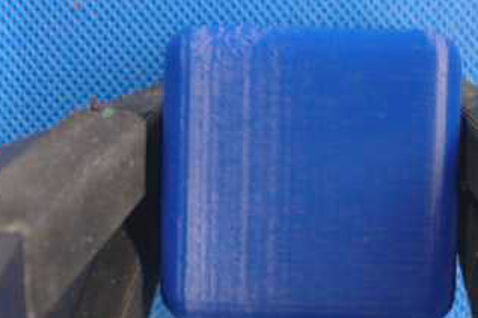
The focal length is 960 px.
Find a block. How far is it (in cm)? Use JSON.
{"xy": [309, 172], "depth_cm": 13.2}
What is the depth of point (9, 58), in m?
0.18
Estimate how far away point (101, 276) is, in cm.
13.4
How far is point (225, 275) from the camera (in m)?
0.13
